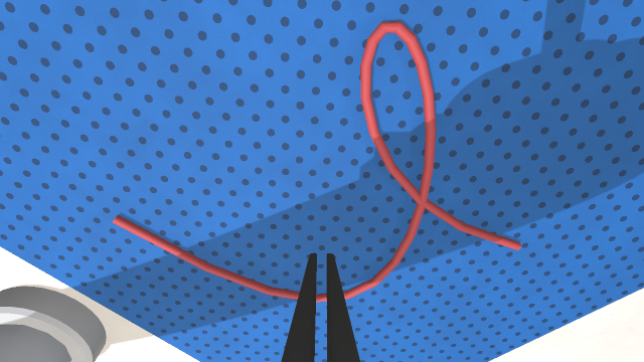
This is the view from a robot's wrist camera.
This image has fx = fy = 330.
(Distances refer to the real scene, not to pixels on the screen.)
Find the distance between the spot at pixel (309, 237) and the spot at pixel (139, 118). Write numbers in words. Five inches
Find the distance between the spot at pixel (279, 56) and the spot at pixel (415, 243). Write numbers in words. Six inches
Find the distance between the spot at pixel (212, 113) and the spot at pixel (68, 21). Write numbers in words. Three inches
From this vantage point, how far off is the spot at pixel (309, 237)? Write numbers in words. Nine inches
